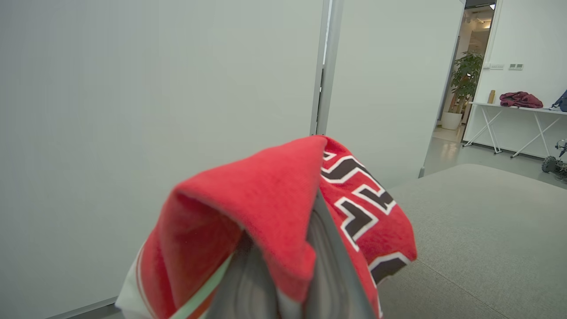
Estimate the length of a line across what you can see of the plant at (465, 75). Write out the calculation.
Real size ~ 113.0 cm
Endpoints: (457, 113), (471, 51)
Apparent size = sqrt((471 - 457)**2 + (113 - 51)**2) = 64 px
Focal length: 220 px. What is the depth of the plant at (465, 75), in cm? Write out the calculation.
Distance from the camera = focal length * real size / apparent size = 220 * 113.0 / 64 = 388.4 cm
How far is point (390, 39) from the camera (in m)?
0.89
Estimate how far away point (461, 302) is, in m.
0.38
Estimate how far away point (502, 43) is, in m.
3.08
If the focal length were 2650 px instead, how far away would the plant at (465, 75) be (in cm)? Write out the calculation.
Distance from the camera = focal length * real size / apparent size = 2650 * 113.0 / 64 = 4678.9 cm
